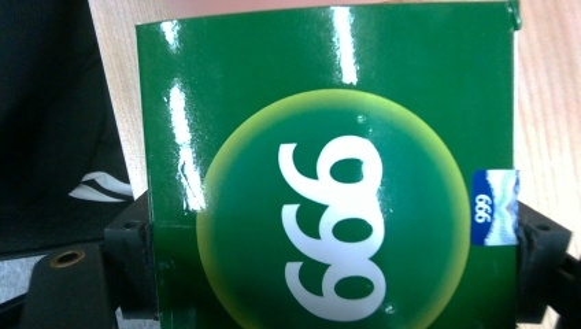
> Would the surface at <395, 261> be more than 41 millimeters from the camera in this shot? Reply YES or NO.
YES
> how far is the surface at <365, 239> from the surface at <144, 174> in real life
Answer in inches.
I get 4.3 inches.
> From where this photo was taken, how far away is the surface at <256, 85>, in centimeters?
6.1 centimeters or so.
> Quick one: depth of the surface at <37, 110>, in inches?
About 7.1 inches.
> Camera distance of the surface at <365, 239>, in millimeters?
Its depth is about 63 millimeters.
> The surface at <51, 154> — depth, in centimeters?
It's about 22.8 centimeters away.
